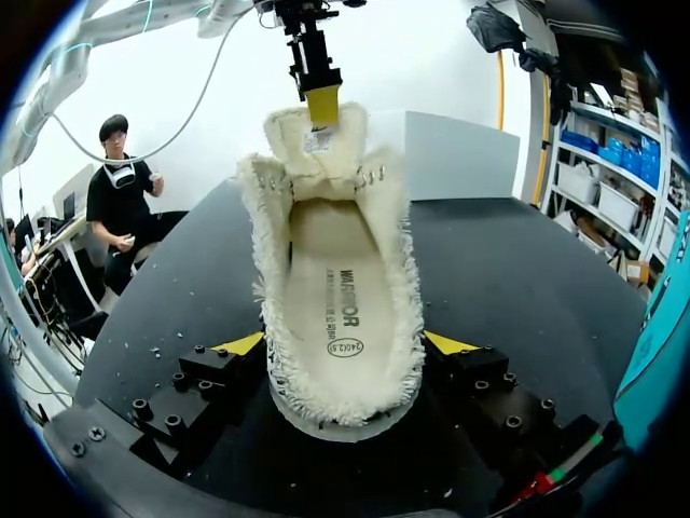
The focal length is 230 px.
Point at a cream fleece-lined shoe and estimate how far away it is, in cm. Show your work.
Position in the image: (327, 356)
Opposite edges: (260, 285), (414, 261)
Size in the image = √((414 − 260)² + (285 − 261)²) = 156 px
Actual size ≈ 7.3 cm
Depth = focal length × actual size ÷ size in the image = 230 × 7.3 ÷ 156 = 10.8 cm
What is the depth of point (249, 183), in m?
0.110
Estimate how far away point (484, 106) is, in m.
1.356
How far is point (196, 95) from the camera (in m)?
0.993
